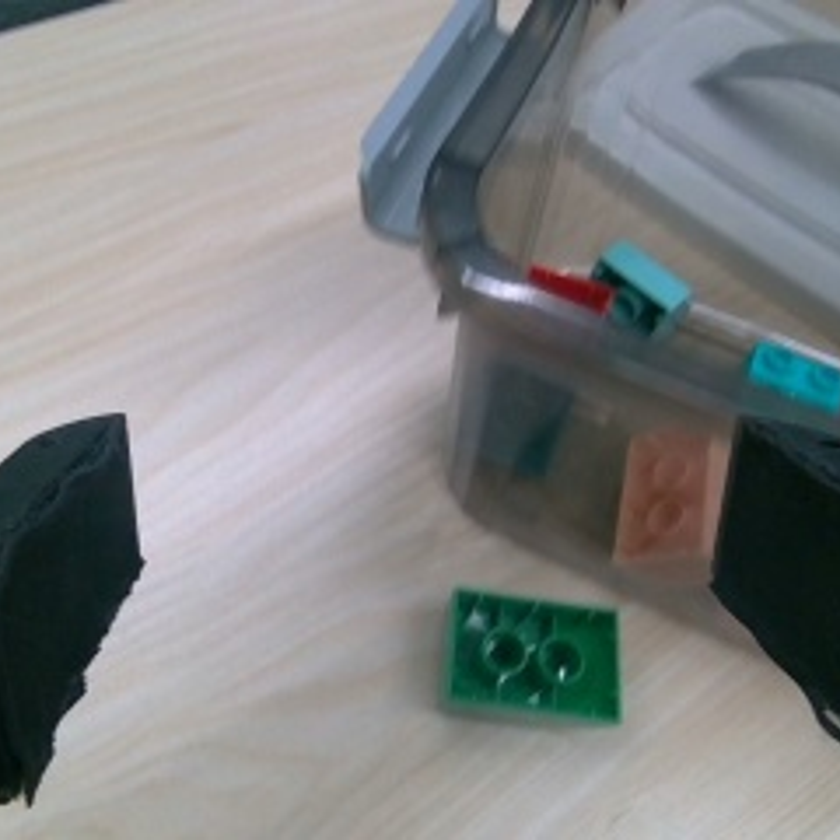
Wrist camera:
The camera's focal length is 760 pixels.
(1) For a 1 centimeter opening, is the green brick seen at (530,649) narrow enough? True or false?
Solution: False.
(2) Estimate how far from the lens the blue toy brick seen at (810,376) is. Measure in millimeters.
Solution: ~263 millimeters.
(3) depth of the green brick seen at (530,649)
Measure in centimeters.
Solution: ~22.1 centimeters.
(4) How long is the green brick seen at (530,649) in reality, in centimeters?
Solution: ~4.9 centimeters.
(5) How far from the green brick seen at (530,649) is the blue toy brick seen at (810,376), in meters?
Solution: ~0.141 meters.
